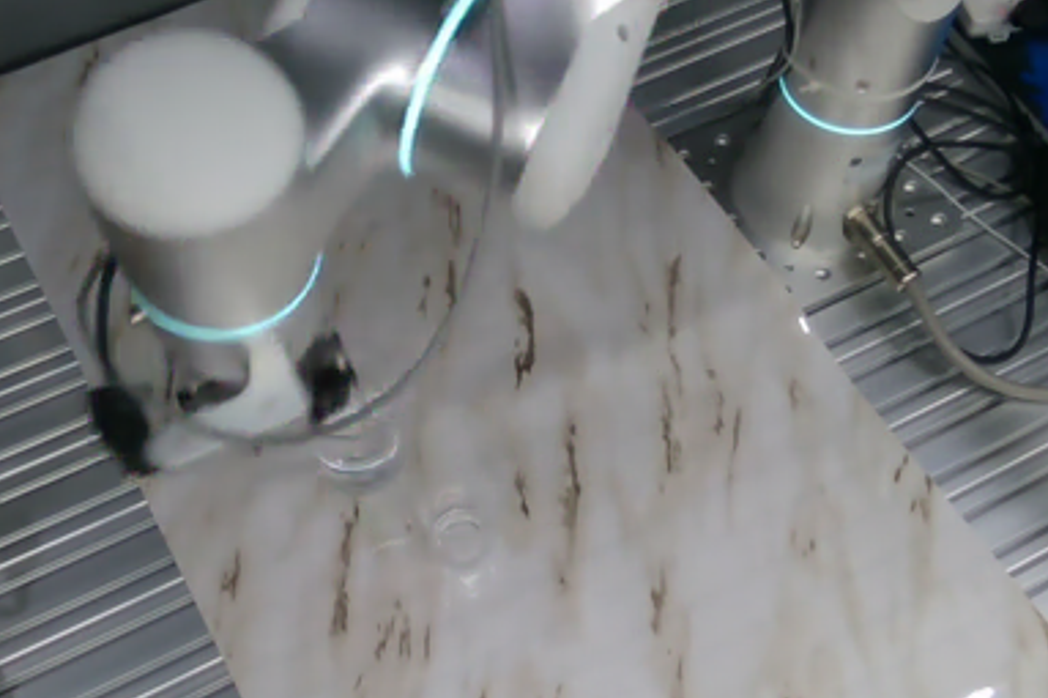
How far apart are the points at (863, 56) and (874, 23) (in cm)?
3.5
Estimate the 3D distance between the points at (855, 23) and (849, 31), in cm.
1.0
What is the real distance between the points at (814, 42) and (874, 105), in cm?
7.6
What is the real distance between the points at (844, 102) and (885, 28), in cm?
8.6
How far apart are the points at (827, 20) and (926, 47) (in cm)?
8.4
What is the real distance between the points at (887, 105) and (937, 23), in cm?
8.5
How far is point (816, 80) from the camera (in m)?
1.050
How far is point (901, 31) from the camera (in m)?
0.978
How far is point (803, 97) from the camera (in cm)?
107.5
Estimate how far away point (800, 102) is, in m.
1.083
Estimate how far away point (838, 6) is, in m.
0.985
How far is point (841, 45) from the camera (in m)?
1.006
